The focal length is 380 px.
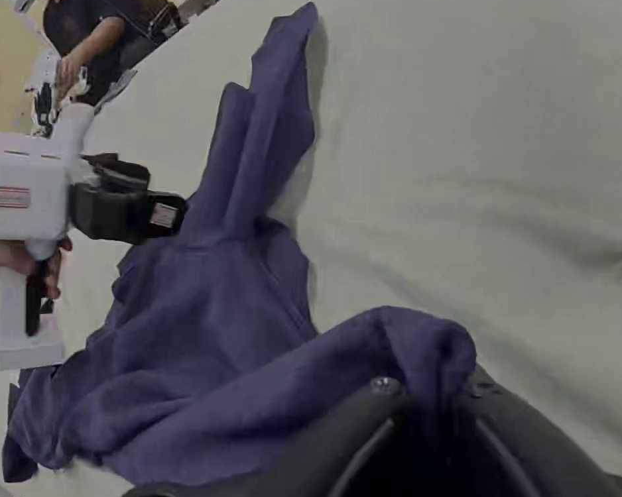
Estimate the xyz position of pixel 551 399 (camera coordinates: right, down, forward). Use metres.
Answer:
(0.094, 0.067, 0.127)

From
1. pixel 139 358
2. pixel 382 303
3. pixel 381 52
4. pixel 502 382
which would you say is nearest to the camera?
pixel 502 382

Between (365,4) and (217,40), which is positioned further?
(217,40)

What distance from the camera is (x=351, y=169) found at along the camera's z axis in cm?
25.5

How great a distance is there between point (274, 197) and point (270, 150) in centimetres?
3.6

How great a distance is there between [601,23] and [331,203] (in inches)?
9.60

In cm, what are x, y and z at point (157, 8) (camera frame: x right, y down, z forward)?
(-77.8, -101.3, 143.1)

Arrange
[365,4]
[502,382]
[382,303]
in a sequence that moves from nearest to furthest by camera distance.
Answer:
[502,382], [382,303], [365,4]

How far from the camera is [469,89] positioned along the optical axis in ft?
0.745

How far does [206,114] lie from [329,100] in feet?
0.702

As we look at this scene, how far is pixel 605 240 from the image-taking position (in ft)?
0.444

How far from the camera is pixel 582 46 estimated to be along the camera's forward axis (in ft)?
0.606

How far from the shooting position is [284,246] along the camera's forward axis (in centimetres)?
24.8

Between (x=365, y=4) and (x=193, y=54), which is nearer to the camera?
(x=365, y=4)

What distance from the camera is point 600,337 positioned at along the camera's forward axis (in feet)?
0.402

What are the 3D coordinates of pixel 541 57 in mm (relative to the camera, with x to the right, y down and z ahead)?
(153, -133, 202)

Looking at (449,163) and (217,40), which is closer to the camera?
(449,163)

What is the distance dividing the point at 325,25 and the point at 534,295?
1.336 feet

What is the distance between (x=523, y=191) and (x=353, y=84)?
19.3cm

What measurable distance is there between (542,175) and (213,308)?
20.9cm

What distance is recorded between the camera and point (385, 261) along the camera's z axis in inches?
8.08

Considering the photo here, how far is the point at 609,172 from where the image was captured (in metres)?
0.145

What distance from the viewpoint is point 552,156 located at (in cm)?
16.9
